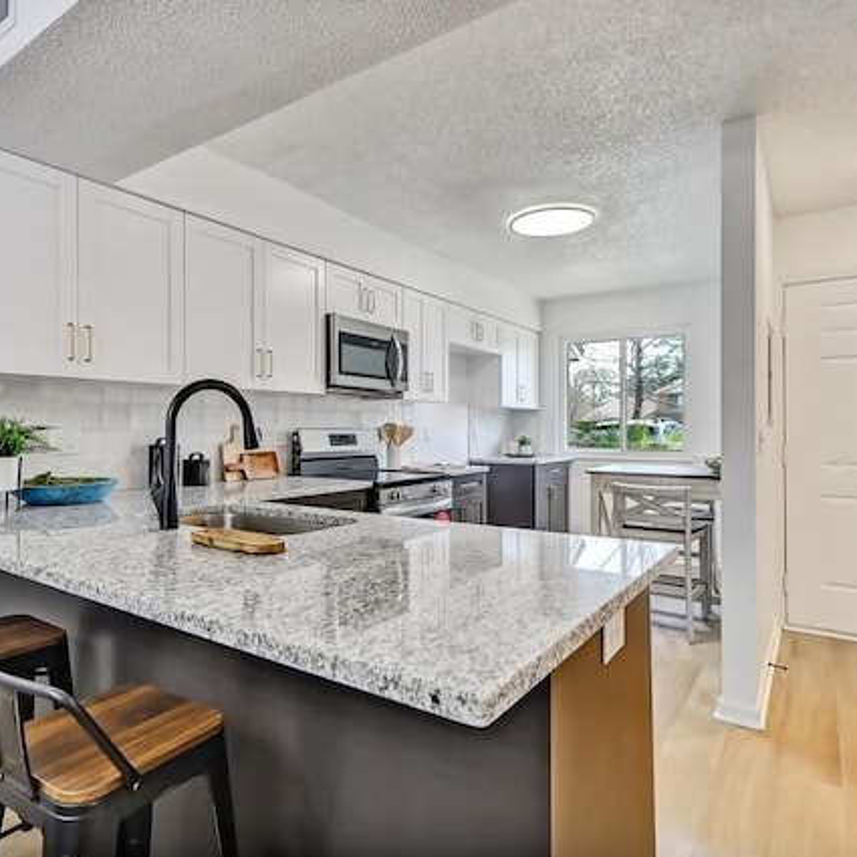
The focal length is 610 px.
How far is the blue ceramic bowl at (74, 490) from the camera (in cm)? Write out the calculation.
Edges: (19, 495), (114, 489)
Actual size ~ 32.2 cm
Size in pixels = sqrt((114 - 19)**2 + (495 - 489)**2) = 95 px
Distance from the camera = focal length * actual size / size in pixels = 610 * 32.2 / 95 = 206.8 cm
